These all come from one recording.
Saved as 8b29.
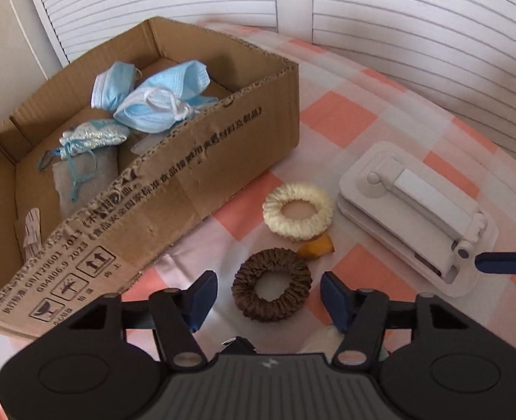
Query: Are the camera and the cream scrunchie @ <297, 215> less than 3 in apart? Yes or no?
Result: no
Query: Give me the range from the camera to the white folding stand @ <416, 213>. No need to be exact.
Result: roughly 6 in
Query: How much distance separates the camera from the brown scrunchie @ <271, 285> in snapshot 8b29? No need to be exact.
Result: roughly 7 in
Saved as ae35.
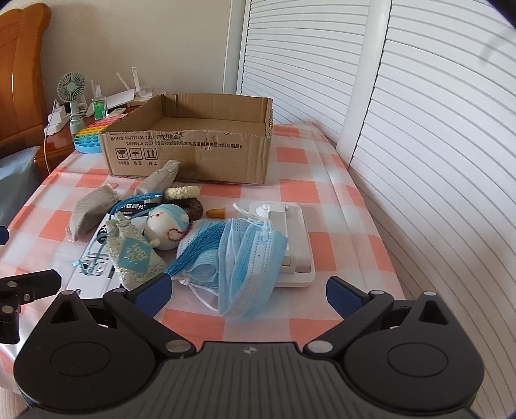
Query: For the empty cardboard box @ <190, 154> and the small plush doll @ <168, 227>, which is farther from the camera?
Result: the empty cardboard box
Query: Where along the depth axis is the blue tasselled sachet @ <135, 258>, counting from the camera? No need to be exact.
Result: roughly 8 in
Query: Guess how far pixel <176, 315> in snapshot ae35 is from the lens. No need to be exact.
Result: roughly 8 in
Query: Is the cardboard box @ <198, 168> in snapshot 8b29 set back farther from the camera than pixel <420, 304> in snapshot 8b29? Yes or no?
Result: yes
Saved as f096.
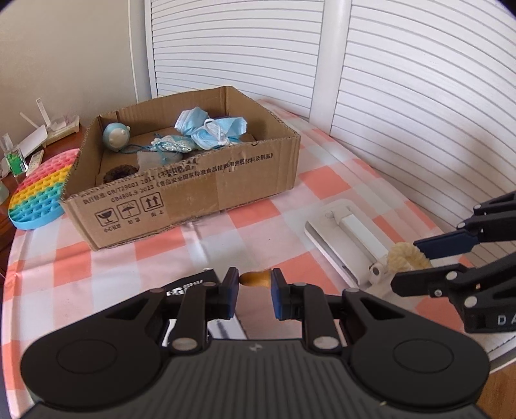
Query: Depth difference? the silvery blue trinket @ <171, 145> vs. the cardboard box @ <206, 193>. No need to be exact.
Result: roughly 2 in
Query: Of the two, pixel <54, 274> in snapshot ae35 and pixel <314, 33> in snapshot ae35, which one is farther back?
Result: pixel <314, 33> in snapshot ae35
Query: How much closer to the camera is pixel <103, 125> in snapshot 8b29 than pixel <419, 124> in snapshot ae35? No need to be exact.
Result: 4 in
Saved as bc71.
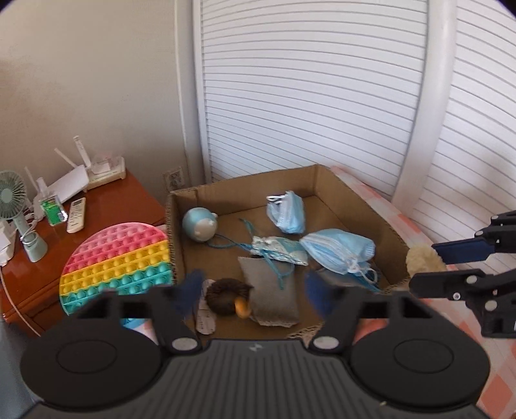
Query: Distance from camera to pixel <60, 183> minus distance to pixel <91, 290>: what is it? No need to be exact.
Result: roughly 11 in
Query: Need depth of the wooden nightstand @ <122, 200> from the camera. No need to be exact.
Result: roughly 21 in
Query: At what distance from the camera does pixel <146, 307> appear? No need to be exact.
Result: roughly 3 in
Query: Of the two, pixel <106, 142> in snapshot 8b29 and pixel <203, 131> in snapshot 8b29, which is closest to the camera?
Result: pixel <203, 131> in snapshot 8b29
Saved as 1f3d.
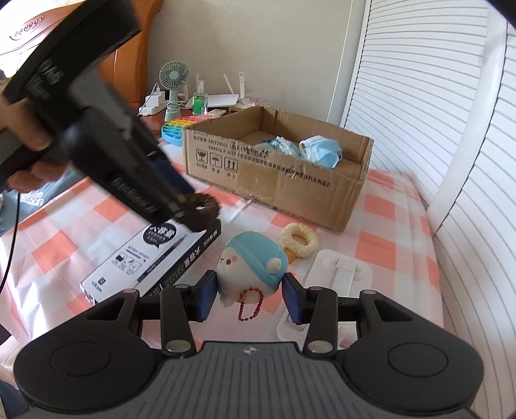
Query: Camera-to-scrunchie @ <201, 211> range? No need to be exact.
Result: roughly 8 in
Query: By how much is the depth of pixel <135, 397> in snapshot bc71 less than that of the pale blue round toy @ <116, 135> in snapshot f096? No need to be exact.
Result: 11 in
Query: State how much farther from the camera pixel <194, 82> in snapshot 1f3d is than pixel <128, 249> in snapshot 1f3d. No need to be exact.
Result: roughly 28 in
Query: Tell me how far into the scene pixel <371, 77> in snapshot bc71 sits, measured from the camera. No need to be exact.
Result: roughly 15 in
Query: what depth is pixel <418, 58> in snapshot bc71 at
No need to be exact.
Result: roughly 11 in
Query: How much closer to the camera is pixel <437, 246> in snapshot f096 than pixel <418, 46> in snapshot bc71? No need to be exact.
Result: 5 in
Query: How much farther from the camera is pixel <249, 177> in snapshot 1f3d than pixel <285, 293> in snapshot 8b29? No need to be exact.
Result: 6 in
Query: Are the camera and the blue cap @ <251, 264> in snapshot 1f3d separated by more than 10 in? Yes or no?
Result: no
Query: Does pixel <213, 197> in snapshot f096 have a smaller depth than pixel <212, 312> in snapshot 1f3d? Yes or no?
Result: no
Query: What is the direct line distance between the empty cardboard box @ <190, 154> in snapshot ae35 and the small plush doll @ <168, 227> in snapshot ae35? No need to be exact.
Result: roughly 5 in
